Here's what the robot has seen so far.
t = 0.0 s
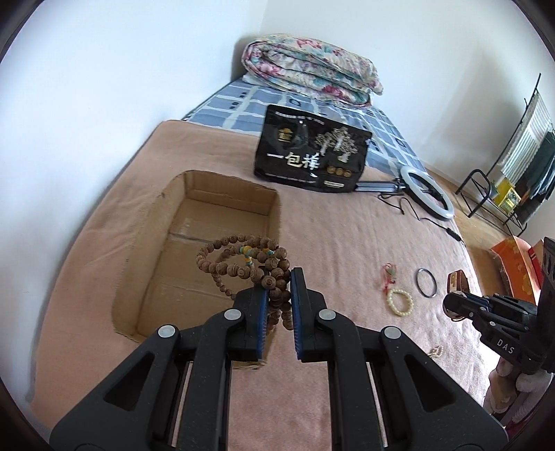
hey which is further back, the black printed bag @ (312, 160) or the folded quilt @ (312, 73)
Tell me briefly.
The folded quilt sits farther back.

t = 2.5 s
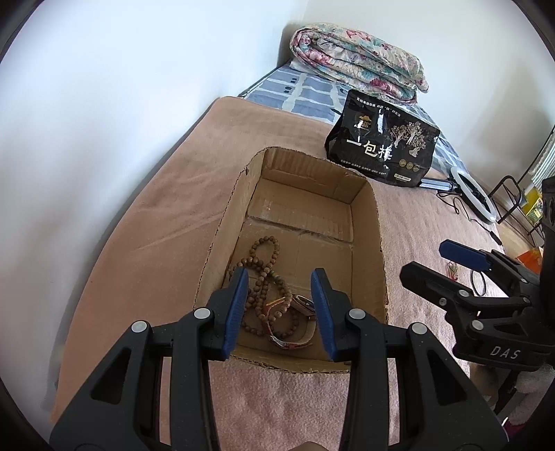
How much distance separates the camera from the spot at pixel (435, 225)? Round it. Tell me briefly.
I'd estimate 37 centimetres.

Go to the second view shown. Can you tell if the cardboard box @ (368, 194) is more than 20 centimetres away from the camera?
Yes.

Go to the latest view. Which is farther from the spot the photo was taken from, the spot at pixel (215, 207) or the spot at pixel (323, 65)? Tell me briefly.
The spot at pixel (323, 65).

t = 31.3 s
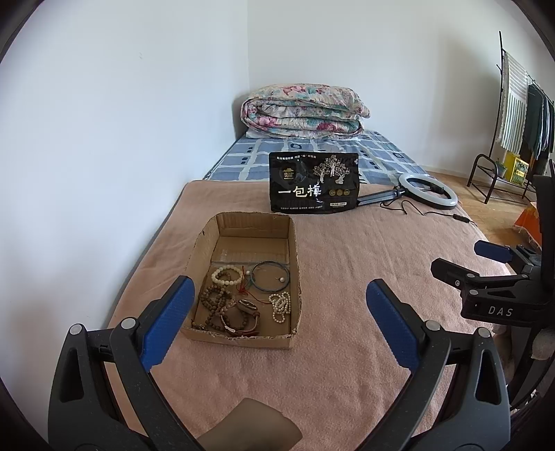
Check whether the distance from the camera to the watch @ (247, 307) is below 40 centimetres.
Yes.

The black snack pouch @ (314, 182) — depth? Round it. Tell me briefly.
Around 53 centimetres.

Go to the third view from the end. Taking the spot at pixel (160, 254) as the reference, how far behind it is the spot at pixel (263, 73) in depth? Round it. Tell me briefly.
The spot at pixel (263, 73) sits 61 centimetres further back.

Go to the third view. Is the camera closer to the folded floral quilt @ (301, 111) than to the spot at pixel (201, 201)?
No.

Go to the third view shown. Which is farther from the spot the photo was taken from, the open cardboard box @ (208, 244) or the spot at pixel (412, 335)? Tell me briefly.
I'd go with the open cardboard box @ (208, 244).

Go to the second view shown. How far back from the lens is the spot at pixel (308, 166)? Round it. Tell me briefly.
Its depth is about 31 centimetres.

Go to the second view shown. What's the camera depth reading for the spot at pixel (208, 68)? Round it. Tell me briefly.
Estimated at 36 centimetres.

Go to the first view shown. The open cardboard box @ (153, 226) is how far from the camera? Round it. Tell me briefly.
26 centimetres or so.

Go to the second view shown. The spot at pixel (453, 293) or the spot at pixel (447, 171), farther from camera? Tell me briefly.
The more distant is the spot at pixel (447, 171).

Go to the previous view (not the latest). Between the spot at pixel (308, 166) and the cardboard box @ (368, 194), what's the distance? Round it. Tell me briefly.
Roughly 10 centimetres in a straight line.

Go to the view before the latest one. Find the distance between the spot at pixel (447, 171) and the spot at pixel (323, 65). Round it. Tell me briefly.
Roughly 74 centimetres.

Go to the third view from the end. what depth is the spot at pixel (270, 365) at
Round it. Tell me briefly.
Its depth is about 22 centimetres.

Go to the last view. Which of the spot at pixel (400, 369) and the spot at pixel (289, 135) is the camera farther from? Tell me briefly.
Farther: the spot at pixel (289, 135)

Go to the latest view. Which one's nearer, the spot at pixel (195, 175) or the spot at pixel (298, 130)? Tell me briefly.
The spot at pixel (195, 175).

